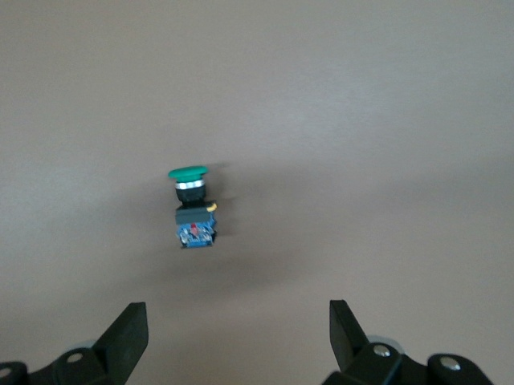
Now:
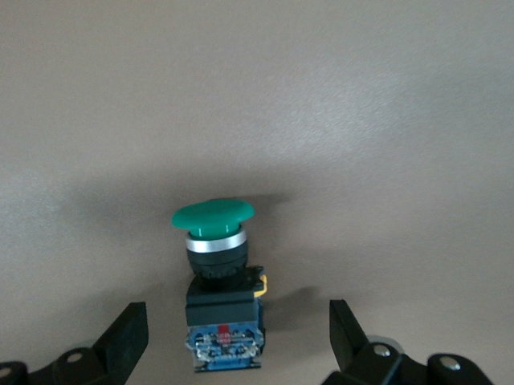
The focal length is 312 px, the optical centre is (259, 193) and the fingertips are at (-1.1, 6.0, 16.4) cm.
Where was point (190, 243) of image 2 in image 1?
[176, 185]
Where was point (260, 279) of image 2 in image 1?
[211, 203]
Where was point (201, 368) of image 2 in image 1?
[183, 246]
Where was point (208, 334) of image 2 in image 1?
[186, 228]
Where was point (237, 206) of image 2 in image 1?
[200, 168]
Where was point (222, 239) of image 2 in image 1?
[192, 182]
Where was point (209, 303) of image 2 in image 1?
[187, 214]
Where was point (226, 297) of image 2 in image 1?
[195, 210]
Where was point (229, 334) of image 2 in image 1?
[196, 228]
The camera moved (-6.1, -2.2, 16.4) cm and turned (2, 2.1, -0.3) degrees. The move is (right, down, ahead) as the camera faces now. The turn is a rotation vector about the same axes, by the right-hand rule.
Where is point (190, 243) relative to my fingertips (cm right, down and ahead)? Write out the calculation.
In image 1: (176, 185)
Lens distortion: small
Without the rotation = (176, 185) rotated by (-2, -2.1, 0.3) degrees = (164, 195)
Parallax in y = 195 - 243 = -48 px
Pixels from centre = 195 - 193 = 2 px
Depth = (focal length · move down - pixels from centre · move ahead) / parallax = (312 · (-2.2) - 2 · 16.4) / (-48) = (-686.4 - 32.8) / (-48) = -719.2 / (-48) = 15.0 cm
Right of the camera = (x - centre x) · depth / focal length = (190 - 259) · 15.0 / 312 = -3.3 cm
Down from the camera = (y - centre y) · depth / focal length = (243 - 193) · 15.0 / 312 = 2.4 cm
From the fingertips = (right, down, depth) - fingertips = (-3.3, 2.4, 15.0) - (-1.1, 6.0, 16.4) = (-2.2, -3.6, -1.4) cm
Would the fingertips close on that exact spot? no
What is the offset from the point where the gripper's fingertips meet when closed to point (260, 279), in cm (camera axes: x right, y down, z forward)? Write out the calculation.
In image 1: (211, 203)
Lens distortion: small
Without the rotation = (211, 203) rotated by (-2, -2.1, 0.3) degrees = (199, 214)
Parallax in y = 214 - 279 = -65 px
Pixels from centre = 214 - 193 = 21 px
Depth = (focal length · move down - pixels from centre · move ahead) / parallax = (312 · (-2.2) - 21 · 16.4) / (-65) = (-686.4 - 344.4) / (-65) = -1030.8 / (-65) = 15.9 cm
Right of the camera = (x - centre x) · depth / focal length = (260 - 259) · 15.9 / 312 = 0.1 cm
Down from the camera = (y - centre y) · depth / focal length = (279 - 193) · 15.9 / 312 = 4.4 cm
From the fingertips = (right, down, depth) - fingertips = (0.1, 4.4, 15.9) - (-1.1, 6.0, 16.4) = (1.2, -1.6, -0.5) cm
Would the fingertips close on that exact spot? maybe
